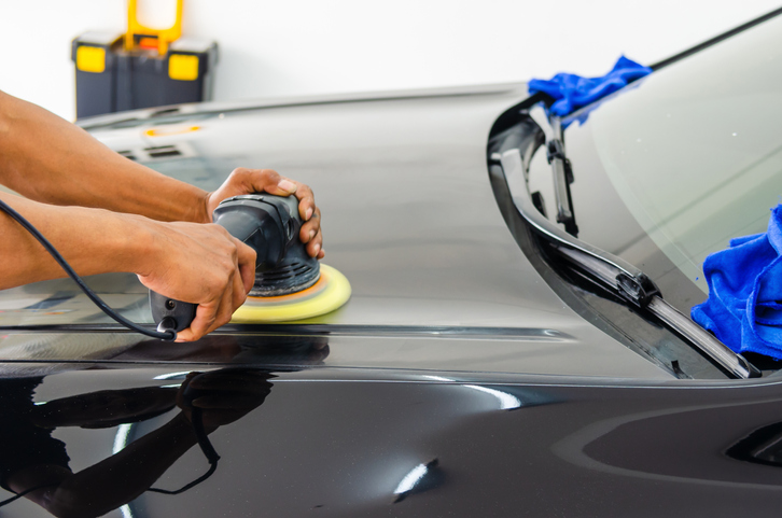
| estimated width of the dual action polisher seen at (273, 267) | 0.16 meters |
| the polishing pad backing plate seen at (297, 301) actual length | 0.15 meters |
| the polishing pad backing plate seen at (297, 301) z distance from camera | 1.21 meters |
